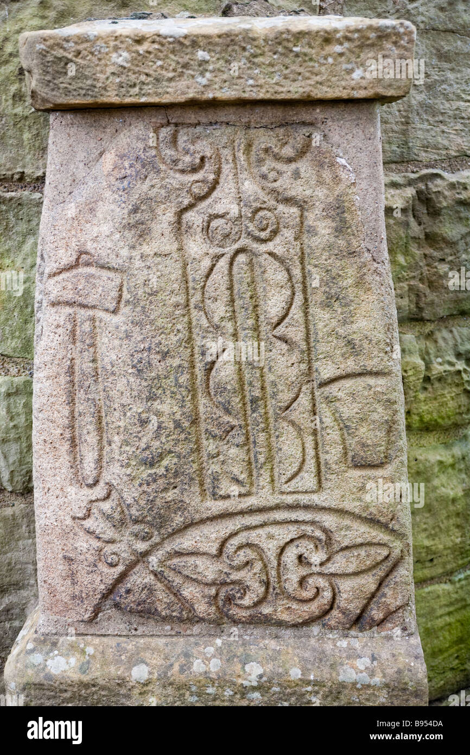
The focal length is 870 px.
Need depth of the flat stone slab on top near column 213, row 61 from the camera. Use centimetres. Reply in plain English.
From the viewpoint of this photo, the flat stone slab on top near column 213, row 61 is 138.4 centimetres away.
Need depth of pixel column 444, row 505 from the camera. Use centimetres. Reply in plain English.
From the viewpoint of this photo, pixel column 444, row 505 is 185.1 centimetres away.
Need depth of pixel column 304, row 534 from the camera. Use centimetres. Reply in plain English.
From the viewpoint of this photo, pixel column 304, row 534 is 149.5 centimetres away.
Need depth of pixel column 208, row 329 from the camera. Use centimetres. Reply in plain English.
From the viewpoint of this photo, pixel column 208, row 329 is 146.9 centimetres away.
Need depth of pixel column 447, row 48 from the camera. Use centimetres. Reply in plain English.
From the viewpoint of this photo, pixel column 447, row 48 is 172.4 centimetres away.
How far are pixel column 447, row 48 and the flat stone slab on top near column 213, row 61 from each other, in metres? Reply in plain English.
Measured in 3D, the distance from pixel column 447, row 48 to the flat stone slab on top near column 213, row 61 is 0.587 metres.
